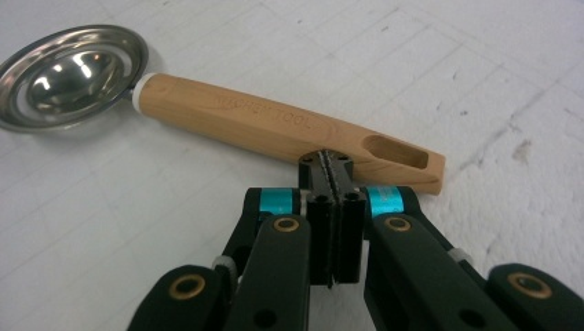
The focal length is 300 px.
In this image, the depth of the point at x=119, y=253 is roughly 109mm.
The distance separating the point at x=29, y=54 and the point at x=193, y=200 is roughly 120mm.
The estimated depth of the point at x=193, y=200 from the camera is 116mm.
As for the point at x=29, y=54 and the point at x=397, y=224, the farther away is the point at x=29, y=54.
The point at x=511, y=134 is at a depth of 115mm.
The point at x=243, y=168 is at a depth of 120mm.
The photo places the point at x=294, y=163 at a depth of 115mm.
